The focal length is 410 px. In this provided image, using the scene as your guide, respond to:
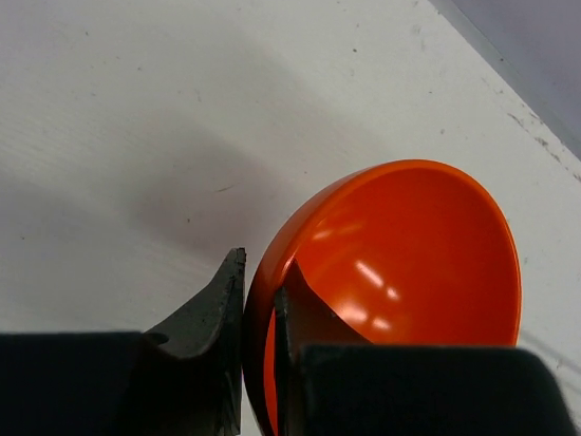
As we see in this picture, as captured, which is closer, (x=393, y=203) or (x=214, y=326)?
(x=214, y=326)

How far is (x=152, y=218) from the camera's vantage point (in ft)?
0.691

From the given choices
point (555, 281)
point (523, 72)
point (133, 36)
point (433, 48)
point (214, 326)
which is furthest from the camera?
point (555, 281)

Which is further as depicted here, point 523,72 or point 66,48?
point 523,72

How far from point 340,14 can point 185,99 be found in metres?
0.115

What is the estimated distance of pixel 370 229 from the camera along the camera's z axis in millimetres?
182

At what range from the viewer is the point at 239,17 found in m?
0.224

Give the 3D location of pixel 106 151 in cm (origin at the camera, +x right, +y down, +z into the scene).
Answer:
(-9.0, -3.2, 19.8)

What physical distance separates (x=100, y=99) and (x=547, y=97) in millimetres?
358

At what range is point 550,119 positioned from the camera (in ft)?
1.188

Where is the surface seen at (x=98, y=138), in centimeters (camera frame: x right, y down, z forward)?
(-9.3, -3.8, 19.6)

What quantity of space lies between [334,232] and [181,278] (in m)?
0.092

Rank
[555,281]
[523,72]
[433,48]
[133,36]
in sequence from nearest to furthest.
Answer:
1. [133,36]
2. [433,48]
3. [523,72]
4. [555,281]

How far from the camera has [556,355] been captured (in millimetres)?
386

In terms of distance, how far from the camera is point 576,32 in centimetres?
29.1

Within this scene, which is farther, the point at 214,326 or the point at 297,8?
the point at 297,8

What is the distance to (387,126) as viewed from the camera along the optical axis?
0.276 meters

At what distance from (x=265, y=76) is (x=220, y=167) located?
5.9cm

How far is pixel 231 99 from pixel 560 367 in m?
0.392

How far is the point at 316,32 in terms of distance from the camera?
246 millimetres

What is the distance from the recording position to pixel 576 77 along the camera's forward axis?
0.329 meters

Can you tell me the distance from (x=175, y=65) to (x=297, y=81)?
0.234 feet

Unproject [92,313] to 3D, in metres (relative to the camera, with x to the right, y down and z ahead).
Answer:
(-0.097, 0.047, 0.200)
